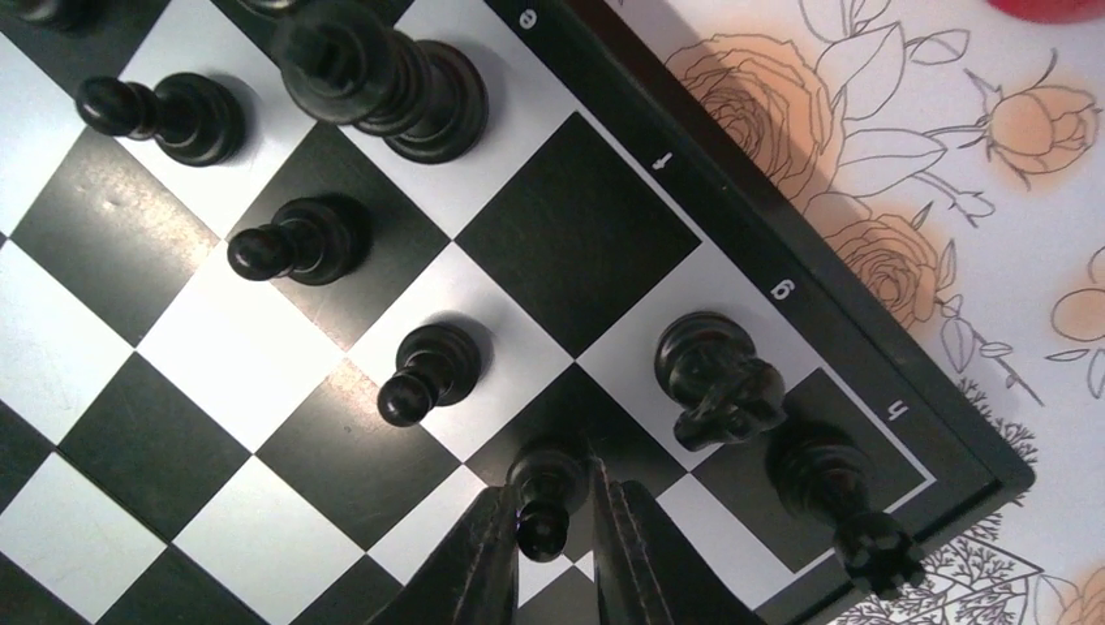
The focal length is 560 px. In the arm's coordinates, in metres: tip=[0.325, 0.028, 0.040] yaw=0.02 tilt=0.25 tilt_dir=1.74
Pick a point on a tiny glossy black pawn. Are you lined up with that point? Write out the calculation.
Tiny glossy black pawn: pixel (309, 246)
Going straight down, the gripper lands at: (566, 516)
Error right in the picture ≈ -0.043 m
Error up in the picture ≈ 0.046 m
Picture right, in the arm's axes = (cos(yaw), sin(yaw)) = (cos(0.02), sin(0.02)) = (1.000, 0.020)
Picture up, in the arm's axes = (-sin(yaw), cos(yaw)) = (-0.020, 1.000)
Move = error right * picture right + error up * picture up = -0.043 * (1.000, 0.020) + 0.046 * (-0.020, 1.000) = (-0.044, 0.045) m
Goal = tip + move = (0.325, 0.028) + (-0.044, 0.045) = (0.281, 0.073) m
Distance to move = sqrt((-0.044)^2 + 0.045^2) = 0.063 m
Lined up (within 0.02 m)? 0.063 >= 0.02, so no
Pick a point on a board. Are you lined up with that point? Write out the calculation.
Board: pixel (220, 498)
Going straight down, the gripper lands at: (566, 516)
Error right in the picture ≈ -0.075 m
Error up in the picture ≈ -0.008 m (as if seen from straight overhead; perspective puts the point's pixel above the landing spot)
Picture right, in the arm's axes = (cos(yaw), sin(yaw)) = (cos(0.02), sin(0.02)) = (1.000, 0.020)
Picture up, in the arm's axes = (-sin(yaw), cos(yaw)) = (-0.020, 1.000)
Move = error right * picture right + error up * picture up = -0.075 * (1.000, 0.020) + (-0.008) * (-0.020, 1.000) = (-0.075, -0.009) m
Goal = tip + move = (0.325, 0.028) + (-0.075, -0.009) = (0.250, 0.019) m
Distance to move = sqrt((-0.075)^2 + (-0.009)^2) = 0.076 m
Lined up (within 0.02 m)? 0.076 >= 0.02, so no
